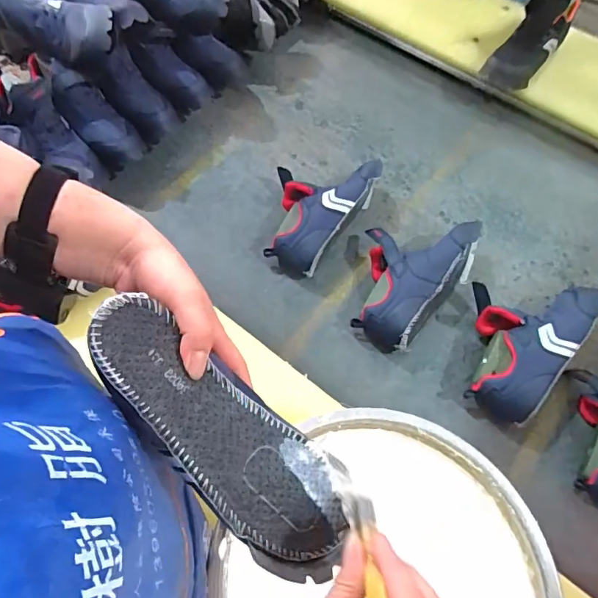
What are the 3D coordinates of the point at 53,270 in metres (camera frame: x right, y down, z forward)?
(-0.193, -0.022, 0.342)

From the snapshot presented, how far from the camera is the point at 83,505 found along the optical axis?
0.194 meters

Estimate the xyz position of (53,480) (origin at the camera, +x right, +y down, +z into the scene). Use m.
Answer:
(-0.107, 0.079, 0.185)

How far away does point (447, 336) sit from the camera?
2.447 ft

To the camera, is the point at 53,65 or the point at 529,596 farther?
the point at 53,65

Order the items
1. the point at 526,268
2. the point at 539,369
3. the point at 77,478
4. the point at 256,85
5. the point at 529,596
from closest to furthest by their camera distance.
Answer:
the point at 77,478
the point at 529,596
the point at 539,369
the point at 526,268
the point at 256,85

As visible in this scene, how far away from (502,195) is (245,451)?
2.548 feet

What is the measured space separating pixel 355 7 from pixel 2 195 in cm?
107.4

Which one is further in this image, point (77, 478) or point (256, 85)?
point (256, 85)

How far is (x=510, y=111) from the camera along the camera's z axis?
100.8 centimetres

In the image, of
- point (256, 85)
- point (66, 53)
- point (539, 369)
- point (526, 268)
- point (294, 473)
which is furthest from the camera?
point (256, 85)

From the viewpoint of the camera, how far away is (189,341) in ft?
1.006

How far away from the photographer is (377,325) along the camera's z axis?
0.689 meters

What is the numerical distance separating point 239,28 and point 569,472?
99.5 cm

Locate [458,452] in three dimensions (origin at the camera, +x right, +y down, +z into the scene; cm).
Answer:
(17.4, 17.2, 51.5)

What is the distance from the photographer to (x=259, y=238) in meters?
0.797

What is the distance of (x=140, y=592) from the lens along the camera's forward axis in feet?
0.747

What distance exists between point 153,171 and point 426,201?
50.8 cm

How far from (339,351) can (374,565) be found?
0.442 m

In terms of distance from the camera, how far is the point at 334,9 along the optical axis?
108.3 cm

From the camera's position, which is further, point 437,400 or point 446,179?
point 446,179

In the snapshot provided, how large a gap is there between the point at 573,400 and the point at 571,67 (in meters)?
0.695

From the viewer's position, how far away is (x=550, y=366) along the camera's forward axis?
2.139 feet
